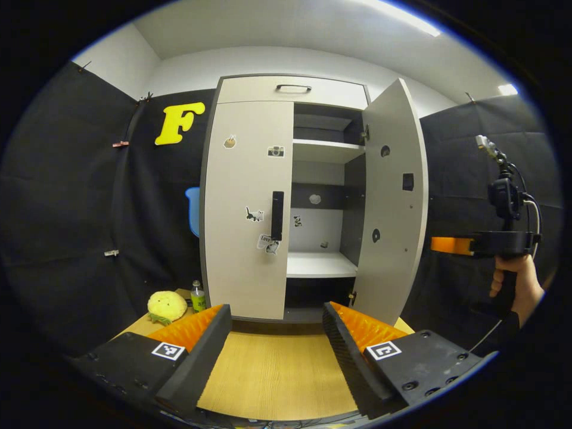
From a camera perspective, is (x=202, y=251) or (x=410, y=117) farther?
(x=202, y=251)

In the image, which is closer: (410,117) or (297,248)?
(410,117)

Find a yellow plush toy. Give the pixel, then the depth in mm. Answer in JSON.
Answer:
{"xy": [167, 306], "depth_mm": 608}

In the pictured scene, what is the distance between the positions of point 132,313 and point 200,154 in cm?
121.4

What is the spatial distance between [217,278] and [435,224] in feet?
3.25

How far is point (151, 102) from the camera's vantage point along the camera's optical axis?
31.96 inches

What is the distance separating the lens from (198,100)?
2.849 ft

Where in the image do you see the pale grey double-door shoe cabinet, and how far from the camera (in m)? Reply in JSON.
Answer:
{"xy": [290, 90], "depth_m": 0.513}

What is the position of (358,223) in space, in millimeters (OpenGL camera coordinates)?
(259, -34, -647)

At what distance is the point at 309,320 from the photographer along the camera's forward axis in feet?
1.98

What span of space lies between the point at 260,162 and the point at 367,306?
22.27 inches

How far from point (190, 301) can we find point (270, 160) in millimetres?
865

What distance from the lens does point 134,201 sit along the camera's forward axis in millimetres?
850

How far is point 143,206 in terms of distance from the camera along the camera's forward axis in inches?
33.74

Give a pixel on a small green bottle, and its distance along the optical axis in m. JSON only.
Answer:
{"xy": [198, 296], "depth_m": 0.669}

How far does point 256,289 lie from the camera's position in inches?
22.25

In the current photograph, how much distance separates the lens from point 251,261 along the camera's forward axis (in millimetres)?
554

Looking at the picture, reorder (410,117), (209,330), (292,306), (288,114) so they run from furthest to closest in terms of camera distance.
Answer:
(292,306) > (288,114) > (410,117) > (209,330)

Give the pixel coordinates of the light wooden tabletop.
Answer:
(278, 376)

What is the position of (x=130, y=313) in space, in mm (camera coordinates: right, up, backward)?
(-983, -719, -742)

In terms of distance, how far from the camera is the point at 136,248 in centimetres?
86.9
